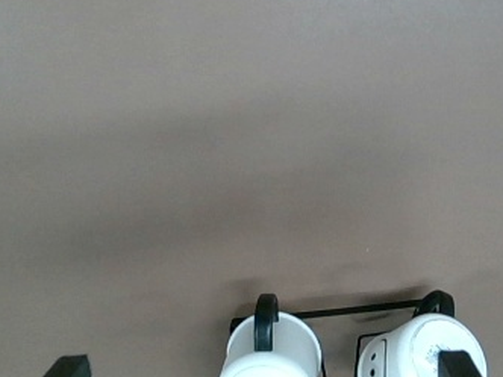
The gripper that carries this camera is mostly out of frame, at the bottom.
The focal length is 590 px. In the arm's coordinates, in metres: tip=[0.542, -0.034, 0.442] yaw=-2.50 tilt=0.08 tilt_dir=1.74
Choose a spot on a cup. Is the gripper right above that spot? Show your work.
Cup: pixel (268, 374)
Going straight down, the gripper lands at: (306, 125)
Gap right in the image ≈ -0.030 m
Gap up in the image ≈ -0.185 m
Image right, in the arm's axes = (cos(yaw), sin(yaw)) = (cos(-2.50), sin(-2.50)) = (-0.801, -0.598)
Image up, in the arm's axes = (-sin(yaw), cos(yaw)) = (0.598, -0.801)
Move = gap right * image right + gap up * image up = -0.030 * (-0.801, -0.598) + (-0.185) * (0.598, -0.801) = (-0.087, 0.166) m
Target = tip + move = (0.542, -0.034) + (-0.087, 0.166) = (0.455, 0.132) m
Length of the move = sqrt((-0.087)^2 + 0.166^2) = 0.187 m
Lined up (within 0.02 m)? 0.187 >= 0.02, so no
